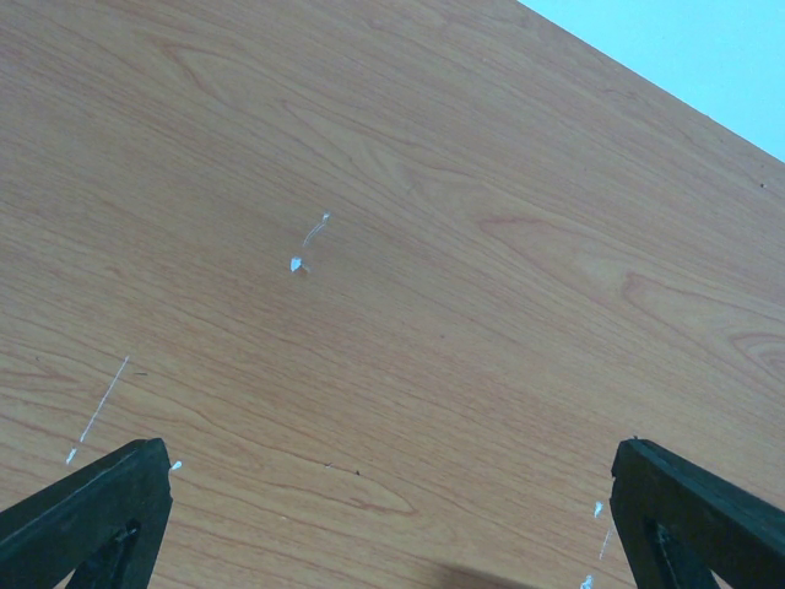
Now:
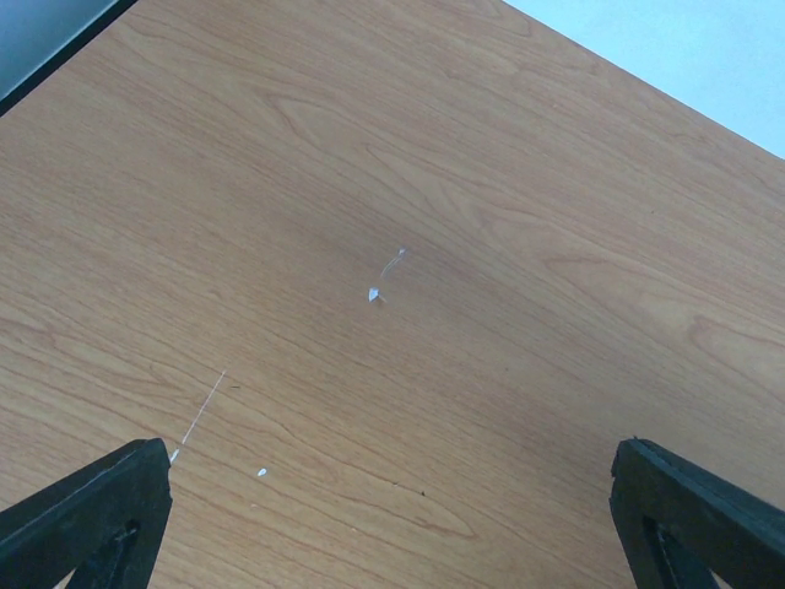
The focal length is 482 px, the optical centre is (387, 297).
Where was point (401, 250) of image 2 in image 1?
[325, 216]
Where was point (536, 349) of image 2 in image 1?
[472, 313]
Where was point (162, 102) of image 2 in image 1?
[35, 50]
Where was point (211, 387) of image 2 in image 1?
[112, 375]
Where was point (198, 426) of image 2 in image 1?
[98, 420]
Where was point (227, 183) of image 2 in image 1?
[122, 145]
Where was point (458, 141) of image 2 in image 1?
[383, 97]
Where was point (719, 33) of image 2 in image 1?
out of view
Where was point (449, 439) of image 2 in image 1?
[384, 414]
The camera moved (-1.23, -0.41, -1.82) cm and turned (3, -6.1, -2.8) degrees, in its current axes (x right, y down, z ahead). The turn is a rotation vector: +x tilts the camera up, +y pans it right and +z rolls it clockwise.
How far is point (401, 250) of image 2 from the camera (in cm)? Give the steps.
Match in image 1: (325, 216)
Lens distortion: small
Without the rotation = (325, 216) rotated by (-3, 6.1, 2.8) degrees = (380, 241)
Disparity in x = 380 − 401 = -21 px
Pixels from centre = 380 − 387 = -7 px
Depth = (focal length × move right − pixels from centre × move ahead) / disparity = (482 × (-1.23) − (-7) × (-1.82)) / (-21) = (-592.86 − 12.74) / (-21) = -605.6 / (-21) = 28.8 cm
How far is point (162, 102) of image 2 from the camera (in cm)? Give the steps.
Match in image 1: (35, 50)
Lens distortion: small
Without the rotation = (35, 50) rotated by (-3, 6.1, 2.8) degrees = (126, 82)
Disparity in x = 126 − 162 = -36 px
Pixels from centre = 126 − 387 = -261 px
Depth = (focal length × move right − pixels from centre × move ahead) / disparity = (482 × (-1.23) − (-261) × (-1.82)) / (-36) = (-592.86 − 475.02) / (-36) = -1067.88 / (-36) = 29.7 cm
